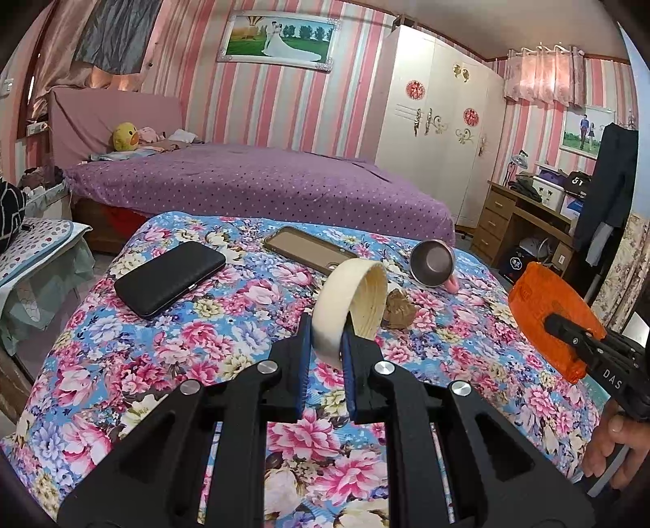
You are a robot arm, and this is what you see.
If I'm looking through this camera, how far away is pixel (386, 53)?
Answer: Roughly 201.0 centimeters
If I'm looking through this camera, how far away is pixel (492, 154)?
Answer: Roughly 234.3 centimeters
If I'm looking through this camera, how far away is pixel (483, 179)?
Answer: Roughly 247.6 centimeters
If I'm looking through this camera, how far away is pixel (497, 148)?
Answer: Roughly 231.0 centimeters
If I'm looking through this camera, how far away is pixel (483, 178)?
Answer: Roughly 247.1 centimeters
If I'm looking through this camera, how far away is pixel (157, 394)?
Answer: Roughly 14.7 centimeters
